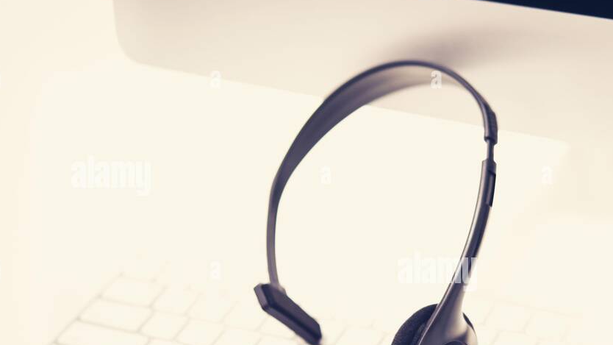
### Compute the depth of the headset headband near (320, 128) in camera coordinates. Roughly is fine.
0.69 metres from the camera.

